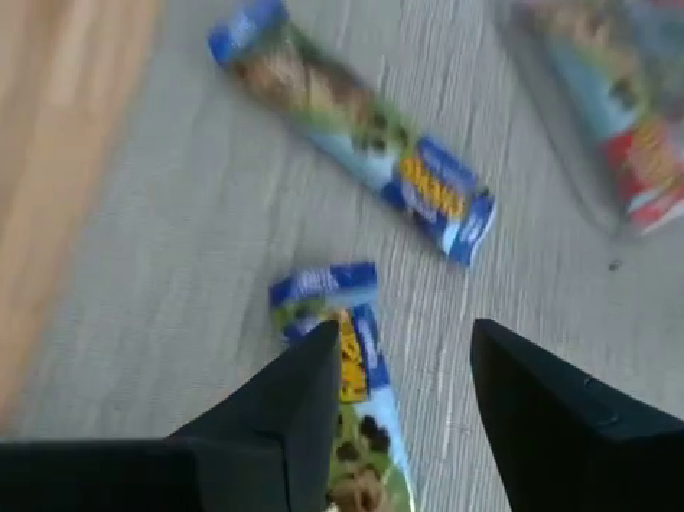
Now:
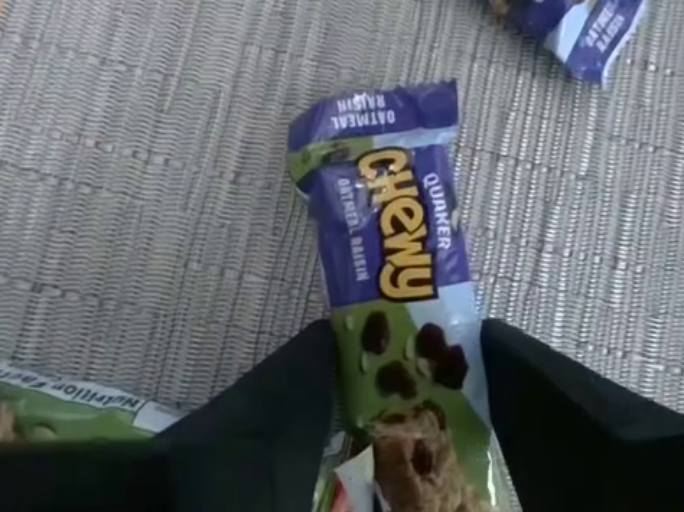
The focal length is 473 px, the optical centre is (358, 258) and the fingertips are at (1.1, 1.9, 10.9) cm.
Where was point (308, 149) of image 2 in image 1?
[284, 305]
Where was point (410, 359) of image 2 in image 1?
[356, 439]
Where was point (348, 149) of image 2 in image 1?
[309, 305]
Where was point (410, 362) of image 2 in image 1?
[356, 441]
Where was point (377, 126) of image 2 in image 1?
[328, 291]
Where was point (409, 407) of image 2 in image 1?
[356, 469]
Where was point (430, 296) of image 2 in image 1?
[366, 398]
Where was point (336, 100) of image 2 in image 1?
[302, 274]
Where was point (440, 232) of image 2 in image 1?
[370, 359]
